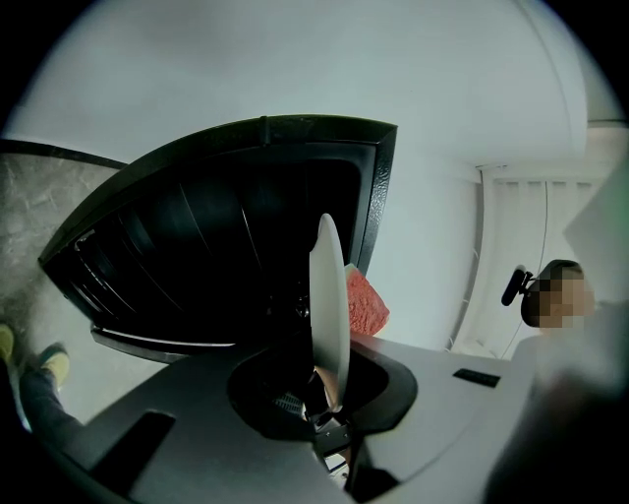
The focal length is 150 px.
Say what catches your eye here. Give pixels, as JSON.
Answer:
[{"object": "wedge", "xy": [367, 304]}, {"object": "fridge", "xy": [206, 265]}, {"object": "plate", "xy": [330, 285]}]

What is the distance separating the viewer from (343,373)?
63mm
